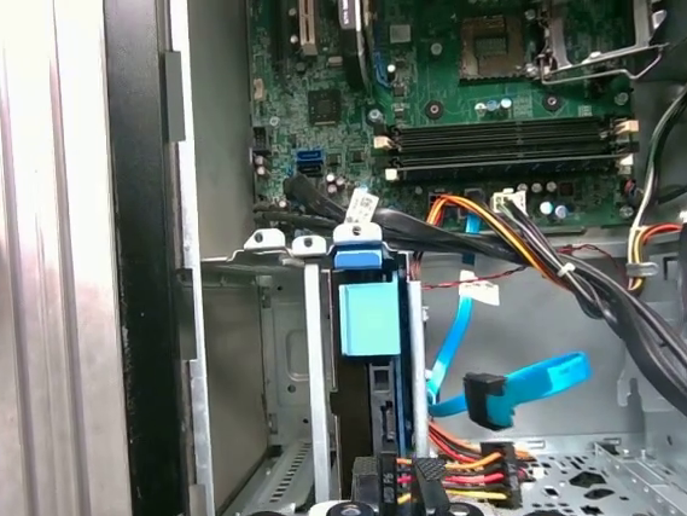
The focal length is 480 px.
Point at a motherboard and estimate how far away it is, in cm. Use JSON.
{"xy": [414, 102], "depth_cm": 31.0}
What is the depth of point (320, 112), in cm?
31.2
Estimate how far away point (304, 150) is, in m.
0.314
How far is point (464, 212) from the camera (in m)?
0.277
